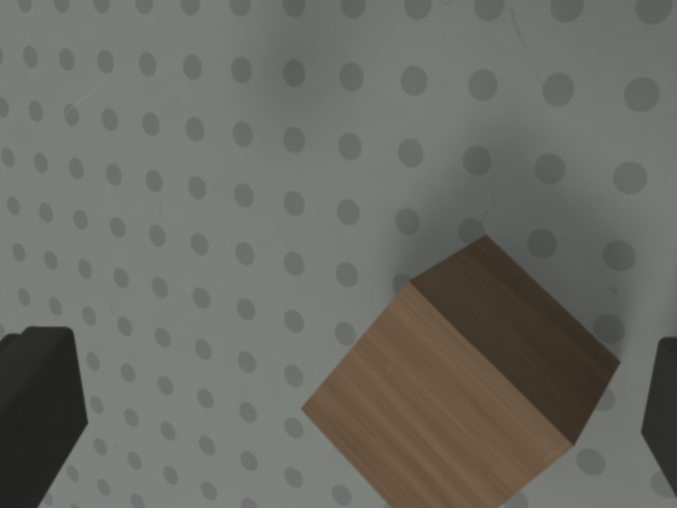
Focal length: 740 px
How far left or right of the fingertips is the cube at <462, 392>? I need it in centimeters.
Probably 1.4 cm right.
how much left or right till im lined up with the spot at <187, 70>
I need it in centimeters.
Something like 3.8 cm left.
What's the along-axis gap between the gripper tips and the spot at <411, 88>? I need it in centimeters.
Roughly 4.1 cm.
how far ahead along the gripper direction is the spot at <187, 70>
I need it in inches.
2.6 in forward.
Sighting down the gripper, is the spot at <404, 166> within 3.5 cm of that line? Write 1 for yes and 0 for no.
1
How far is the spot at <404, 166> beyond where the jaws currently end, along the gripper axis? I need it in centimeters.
I'd say 4.0 cm.
